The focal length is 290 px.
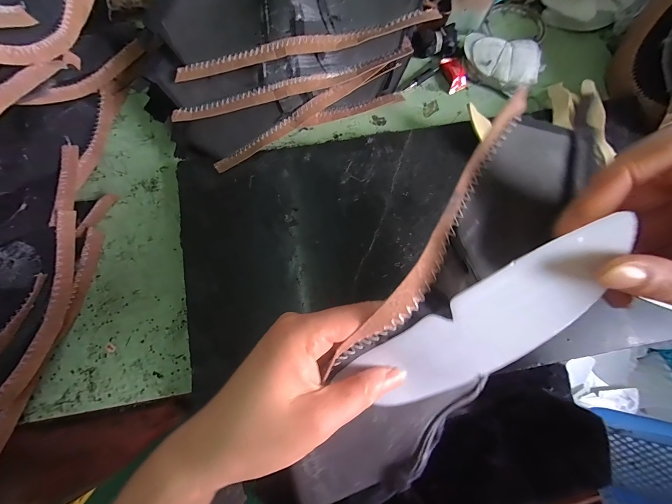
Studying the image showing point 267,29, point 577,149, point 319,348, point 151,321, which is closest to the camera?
point 319,348

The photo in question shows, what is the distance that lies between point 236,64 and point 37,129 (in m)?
0.253

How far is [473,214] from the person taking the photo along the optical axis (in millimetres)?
169

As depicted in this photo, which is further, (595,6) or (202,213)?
(595,6)

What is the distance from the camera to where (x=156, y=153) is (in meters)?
0.372

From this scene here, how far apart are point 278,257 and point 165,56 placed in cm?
25.3

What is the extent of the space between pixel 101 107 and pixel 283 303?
0.347 m

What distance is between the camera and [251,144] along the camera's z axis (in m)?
0.341

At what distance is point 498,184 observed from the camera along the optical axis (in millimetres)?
180

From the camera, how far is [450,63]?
397mm

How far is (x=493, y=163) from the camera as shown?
17.2cm

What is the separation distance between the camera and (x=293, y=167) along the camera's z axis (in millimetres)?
344

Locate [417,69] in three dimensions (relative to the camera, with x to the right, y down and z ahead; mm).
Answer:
(117, -262, 411)

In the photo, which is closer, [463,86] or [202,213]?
[202,213]

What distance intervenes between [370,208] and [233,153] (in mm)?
175

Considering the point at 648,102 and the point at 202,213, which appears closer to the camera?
the point at 202,213

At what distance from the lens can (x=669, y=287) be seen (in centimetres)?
12.1

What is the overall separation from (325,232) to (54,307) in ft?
0.978

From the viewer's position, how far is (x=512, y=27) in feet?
1.398

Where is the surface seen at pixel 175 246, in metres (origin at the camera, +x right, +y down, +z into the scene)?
(-0.193, -0.007, 0.344)

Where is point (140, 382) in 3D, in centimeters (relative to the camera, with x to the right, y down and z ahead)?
(-21.3, 14.2, 31.2)

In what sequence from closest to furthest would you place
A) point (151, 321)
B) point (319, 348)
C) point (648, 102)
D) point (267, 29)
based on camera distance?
point (319, 348)
point (267, 29)
point (151, 321)
point (648, 102)

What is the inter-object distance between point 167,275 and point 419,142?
34.3 cm
